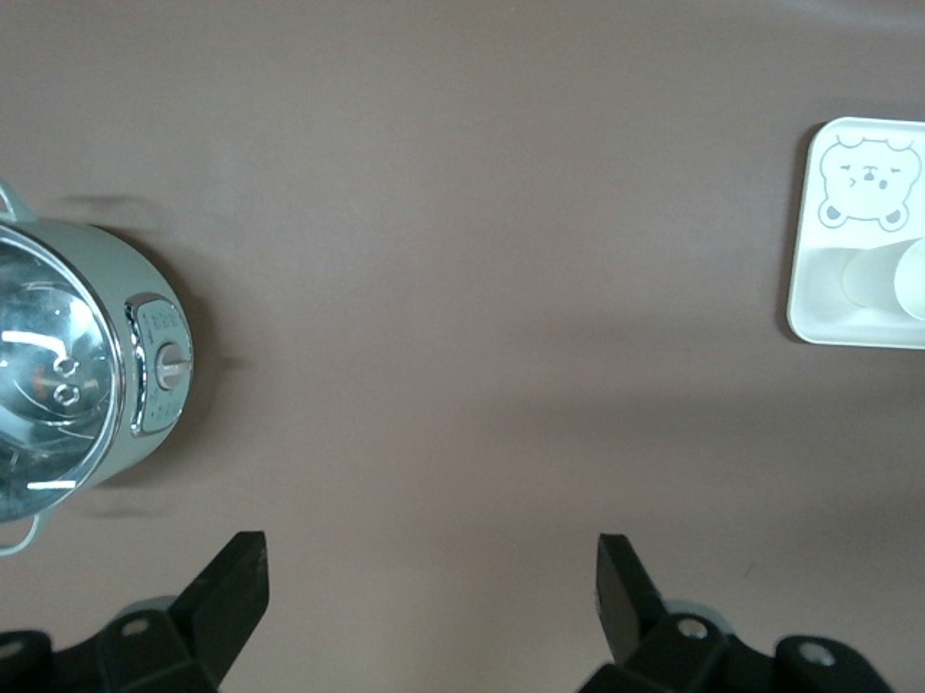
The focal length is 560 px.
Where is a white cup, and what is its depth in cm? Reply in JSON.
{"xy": [885, 277], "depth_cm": 50.5}
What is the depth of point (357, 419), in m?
0.575
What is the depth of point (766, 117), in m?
0.547
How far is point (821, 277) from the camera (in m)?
0.566
